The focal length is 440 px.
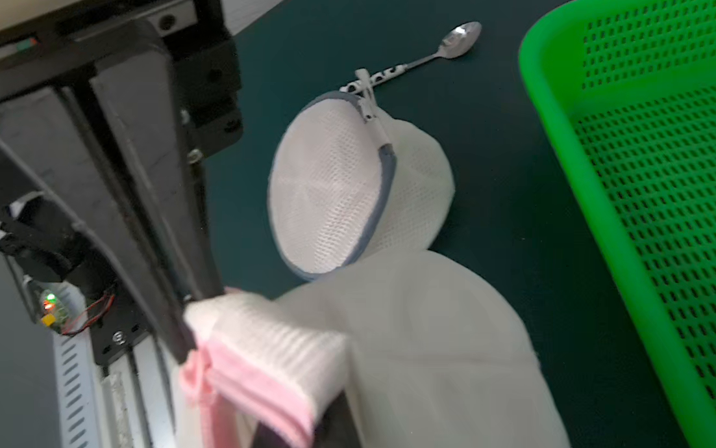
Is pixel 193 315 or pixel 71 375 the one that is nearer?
pixel 193 315

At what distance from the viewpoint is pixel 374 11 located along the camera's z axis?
0.62 metres

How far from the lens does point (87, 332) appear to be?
1.572 ft

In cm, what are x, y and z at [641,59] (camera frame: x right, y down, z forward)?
(25.7, -14.4, 42.4)

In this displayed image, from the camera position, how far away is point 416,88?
53.0 cm

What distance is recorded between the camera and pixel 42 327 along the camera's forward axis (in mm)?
497

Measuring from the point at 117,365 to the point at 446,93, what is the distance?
1.501ft

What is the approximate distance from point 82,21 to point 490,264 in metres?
0.37

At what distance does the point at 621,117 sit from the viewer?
44.3 centimetres

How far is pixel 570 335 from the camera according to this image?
37.9cm

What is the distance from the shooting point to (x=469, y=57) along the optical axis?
1.752ft

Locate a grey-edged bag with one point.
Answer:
[334,189]

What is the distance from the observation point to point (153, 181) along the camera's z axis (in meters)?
0.11

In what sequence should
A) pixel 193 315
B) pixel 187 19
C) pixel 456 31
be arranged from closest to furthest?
1. pixel 193 315
2. pixel 187 19
3. pixel 456 31

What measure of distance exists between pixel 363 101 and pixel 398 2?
328mm

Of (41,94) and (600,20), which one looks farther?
(600,20)

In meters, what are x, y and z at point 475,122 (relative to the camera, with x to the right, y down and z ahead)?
(0.125, -0.106, 0.488)

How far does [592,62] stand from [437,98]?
0.15 meters
